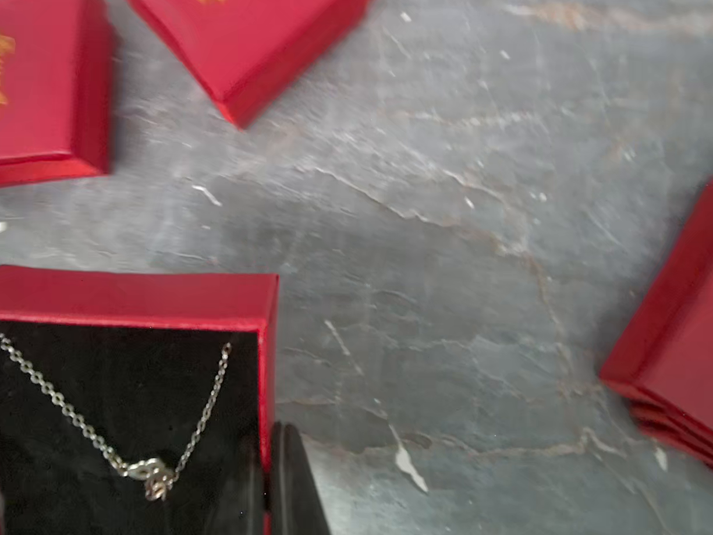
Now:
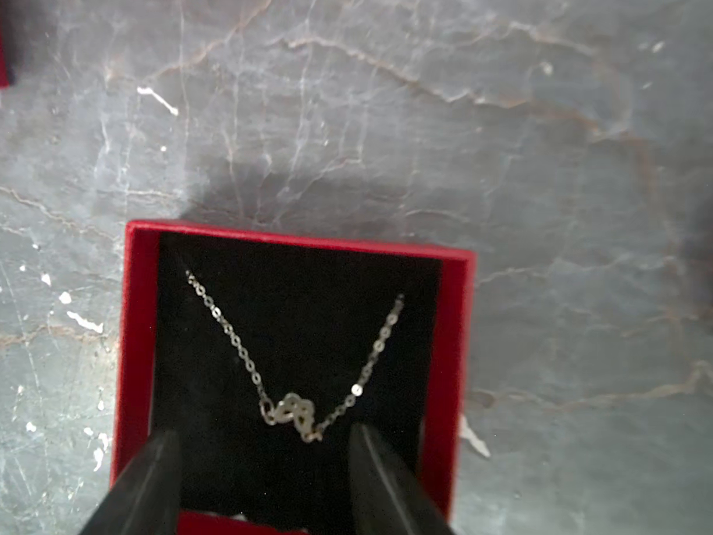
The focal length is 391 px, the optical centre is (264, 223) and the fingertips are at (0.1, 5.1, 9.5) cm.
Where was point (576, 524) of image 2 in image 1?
out of view
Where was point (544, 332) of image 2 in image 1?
[469, 392]
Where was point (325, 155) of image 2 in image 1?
[316, 243]
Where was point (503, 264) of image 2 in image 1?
[438, 335]
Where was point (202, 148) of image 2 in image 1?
[233, 229]
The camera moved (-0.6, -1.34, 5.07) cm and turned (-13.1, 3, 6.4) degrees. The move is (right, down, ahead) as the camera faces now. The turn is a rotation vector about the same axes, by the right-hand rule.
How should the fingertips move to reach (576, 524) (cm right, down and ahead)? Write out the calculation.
In image 1: out of view, so can't triangulate
Estimated depth ~ 11.3 cm
Right of the camera ~ 9.1 cm
Down from the camera ~ 8.1 cm
Offset = (right, down, depth) - fingertips = (9.1, 8.1, 11.3) - (0.1, 5.1, 9.5) = (9.0, 3.0, 1.8) cm
Between the fingers? no
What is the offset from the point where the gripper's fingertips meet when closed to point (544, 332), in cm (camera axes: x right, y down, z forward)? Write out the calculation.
In image 1: (469, 392)
Lens distortion: small
Without the rotation = (469, 392) rotated by (13.1, -3, -6.4) degrees = (443, 271)
Disparity in x = 443 - 544 = -101 px
Pixels from centre = 443 - 264 = 179 px
Depth = (focal length * move right - pixels from centre * move ahead) / disparity = (391 * (-0.6) - 179 * 5.07) / (-101) = (-234.6 - 907.53) / (-101) = -1142.13 / (-101) = 11.3 cm
Right of the camera ~ 8.1 cm
Down from the camera ~ 2.9 cm
Offset = (right, down, depth) - fingertips = (8.1, 2.9, 11.3) - (0.1, 5.1, 9.5) = (8.0, -2.2, 1.8) cm
Between the fingers? no
